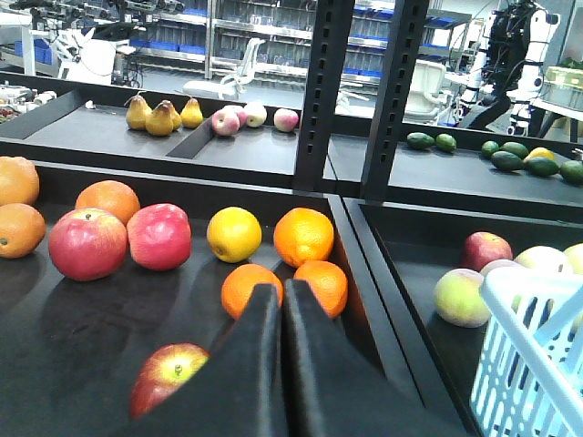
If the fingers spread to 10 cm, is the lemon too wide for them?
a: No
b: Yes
a
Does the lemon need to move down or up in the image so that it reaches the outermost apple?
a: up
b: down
b
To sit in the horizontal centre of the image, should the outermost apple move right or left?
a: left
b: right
b
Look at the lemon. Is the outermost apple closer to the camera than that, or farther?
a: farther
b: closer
b
